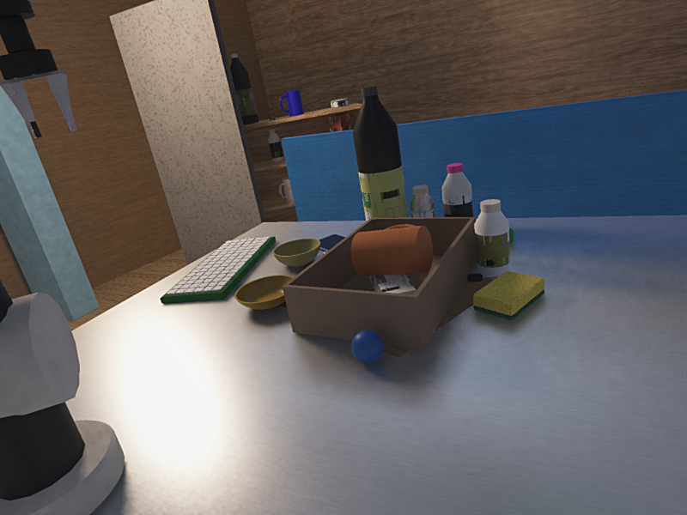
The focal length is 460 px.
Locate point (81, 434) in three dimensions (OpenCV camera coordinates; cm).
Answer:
(-27.4, 18.5, 47.7)

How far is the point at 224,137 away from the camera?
2.012 meters

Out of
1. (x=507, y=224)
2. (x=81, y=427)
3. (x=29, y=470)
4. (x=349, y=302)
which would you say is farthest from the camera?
(x=507, y=224)

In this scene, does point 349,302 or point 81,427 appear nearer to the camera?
point 81,427

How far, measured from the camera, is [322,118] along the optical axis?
233.0 cm

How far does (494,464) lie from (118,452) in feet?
1.198

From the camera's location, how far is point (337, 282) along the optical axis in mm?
767

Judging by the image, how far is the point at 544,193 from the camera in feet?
3.623

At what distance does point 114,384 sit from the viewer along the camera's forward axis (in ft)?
2.044

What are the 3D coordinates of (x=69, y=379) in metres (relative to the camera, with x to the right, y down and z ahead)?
(-0.253, 0.113, 0.422)

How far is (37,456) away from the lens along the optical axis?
40.4 centimetres

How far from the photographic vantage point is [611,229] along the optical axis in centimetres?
83.2

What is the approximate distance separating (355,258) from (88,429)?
39.8 cm

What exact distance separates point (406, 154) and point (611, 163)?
0.478m

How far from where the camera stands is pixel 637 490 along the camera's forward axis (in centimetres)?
35.4

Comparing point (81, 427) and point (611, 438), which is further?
point (81, 427)

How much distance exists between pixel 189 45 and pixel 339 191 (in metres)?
1.083

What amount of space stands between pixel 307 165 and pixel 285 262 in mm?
546

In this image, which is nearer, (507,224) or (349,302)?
(349,302)

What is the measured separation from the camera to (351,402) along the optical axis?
0.506 meters

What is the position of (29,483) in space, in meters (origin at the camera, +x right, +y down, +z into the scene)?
(-0.278, 0.200, 0.405)

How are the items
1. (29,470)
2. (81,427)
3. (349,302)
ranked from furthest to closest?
(349,302) > (81,427) > (29,470)

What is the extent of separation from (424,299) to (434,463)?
0.689ft
